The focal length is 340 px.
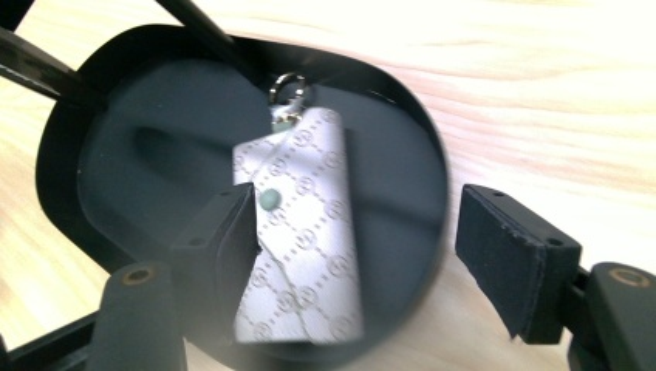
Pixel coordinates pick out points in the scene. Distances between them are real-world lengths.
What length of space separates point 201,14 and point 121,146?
0.453 feet

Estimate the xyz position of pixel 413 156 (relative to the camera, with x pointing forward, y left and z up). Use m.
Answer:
(0.163, -0.042, 0.014)

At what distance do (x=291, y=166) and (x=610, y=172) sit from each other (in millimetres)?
133

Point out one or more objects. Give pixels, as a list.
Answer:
- metal ring (277, 90)

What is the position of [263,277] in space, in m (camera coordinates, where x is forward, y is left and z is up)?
(0.152, 0.028, -0.041)

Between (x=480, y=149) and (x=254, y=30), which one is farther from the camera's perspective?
(x=254, y=30)

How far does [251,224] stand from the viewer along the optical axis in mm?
97

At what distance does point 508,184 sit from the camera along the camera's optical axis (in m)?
0.15

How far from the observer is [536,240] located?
0.227ft

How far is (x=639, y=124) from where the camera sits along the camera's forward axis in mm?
136

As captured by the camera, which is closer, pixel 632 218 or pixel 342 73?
pixel 632 218

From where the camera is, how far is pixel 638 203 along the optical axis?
12.8 centimetres

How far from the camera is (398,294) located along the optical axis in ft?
0.49

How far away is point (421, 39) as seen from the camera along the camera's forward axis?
18.5cm

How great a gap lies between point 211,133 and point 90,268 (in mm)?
126

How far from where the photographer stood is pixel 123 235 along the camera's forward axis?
226 millimetres

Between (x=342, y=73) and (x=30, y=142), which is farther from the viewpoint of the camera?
(x=30, y=142)

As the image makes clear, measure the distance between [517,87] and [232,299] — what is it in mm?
156
